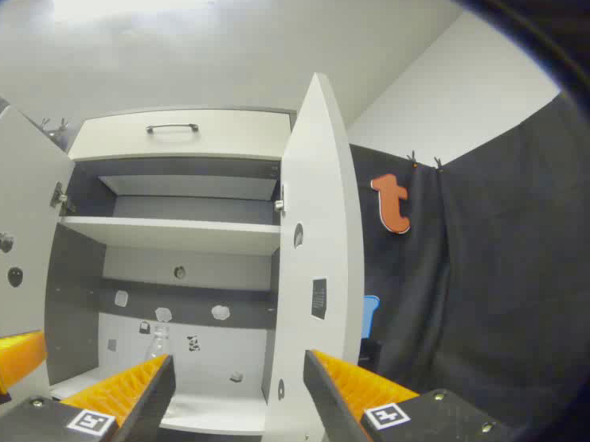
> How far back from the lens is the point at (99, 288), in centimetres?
53.8 cm
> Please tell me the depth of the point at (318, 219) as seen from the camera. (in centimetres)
26.7 cm
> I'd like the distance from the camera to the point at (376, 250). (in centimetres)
90.2 cm
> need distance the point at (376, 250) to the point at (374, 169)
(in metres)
0.387 m
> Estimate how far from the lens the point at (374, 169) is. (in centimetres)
103.2 cm
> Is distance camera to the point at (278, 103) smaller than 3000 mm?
Yes
